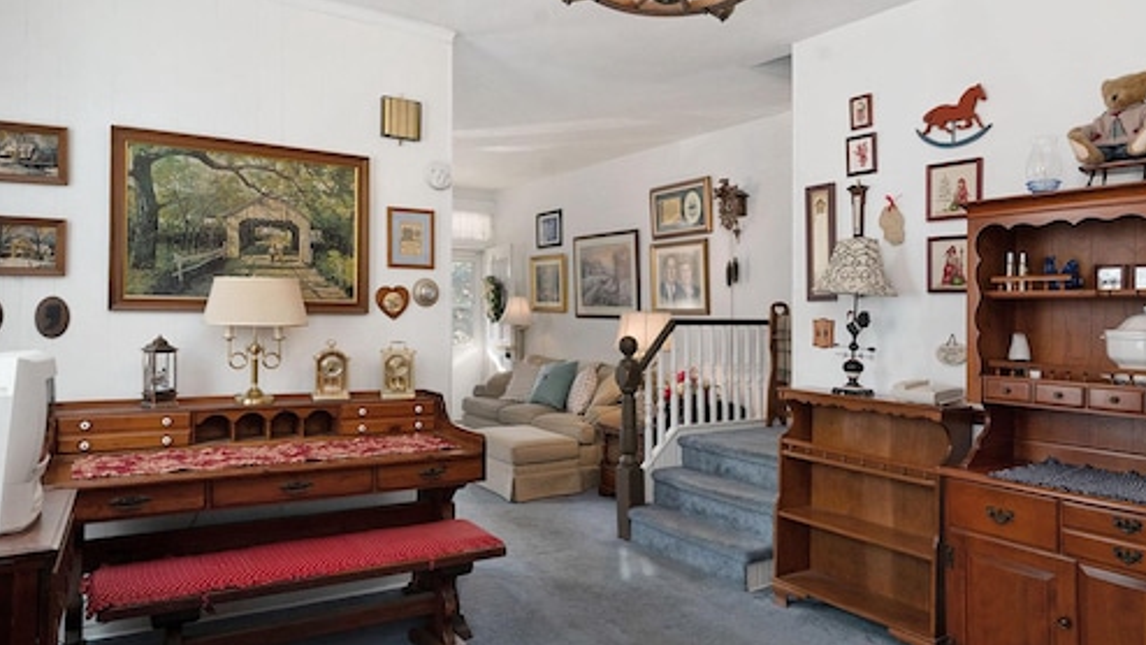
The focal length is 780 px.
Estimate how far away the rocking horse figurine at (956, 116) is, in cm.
360.5
